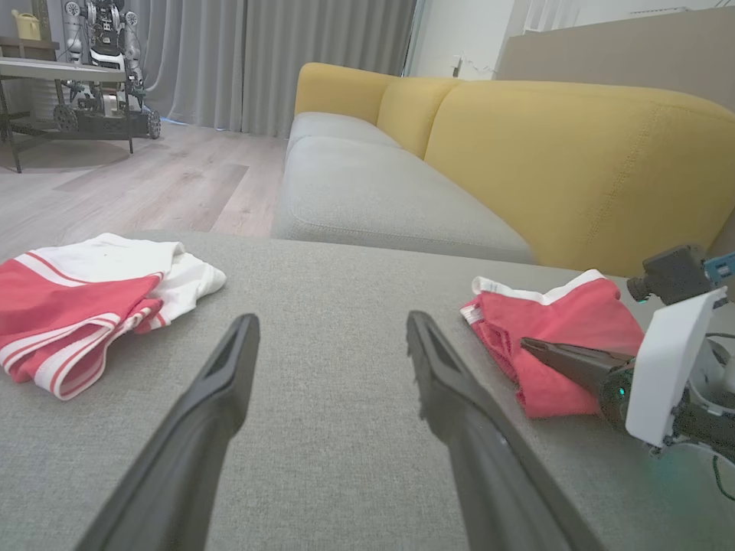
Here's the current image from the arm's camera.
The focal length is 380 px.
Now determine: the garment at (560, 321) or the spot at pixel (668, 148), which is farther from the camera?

spot at pixel (668, 148)

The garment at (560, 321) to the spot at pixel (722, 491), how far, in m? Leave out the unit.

0.162

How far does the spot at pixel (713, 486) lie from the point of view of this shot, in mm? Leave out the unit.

293

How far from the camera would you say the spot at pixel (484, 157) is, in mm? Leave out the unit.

1133

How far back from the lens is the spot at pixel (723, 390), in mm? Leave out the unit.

227

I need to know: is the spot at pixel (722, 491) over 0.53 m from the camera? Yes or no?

no

